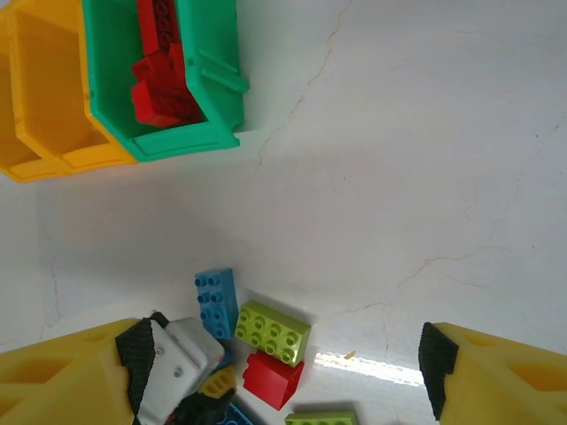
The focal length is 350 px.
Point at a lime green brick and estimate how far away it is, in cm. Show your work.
Location: (280, 336)
Edge pixels: (238, 317), (304, 347)
Apparent size = sqrt((304 - 238)^2 + (347 - 317)^2) = 72 px
Real size: about 6.5 cm
Depth = focal length * real size / apparent size = 350 * 6.5 / 72 = 31.6 cm
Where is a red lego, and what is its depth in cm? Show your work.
Location: (270, 380)
Edge pixels: (243, 373), (296, 388)
Apparent size = sqrt((296 - 243)^2 + (388 - 373)^2) = 55 px
Real size: about 4.7 cm
Depth = focal length * real size / apparent size = 350 * 4.7 / 55 = 29.9 cm
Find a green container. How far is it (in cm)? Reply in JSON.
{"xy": [207, 21], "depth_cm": 27.3}
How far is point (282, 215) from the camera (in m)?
0.311
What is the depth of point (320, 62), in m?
0.286
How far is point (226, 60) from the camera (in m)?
0.297
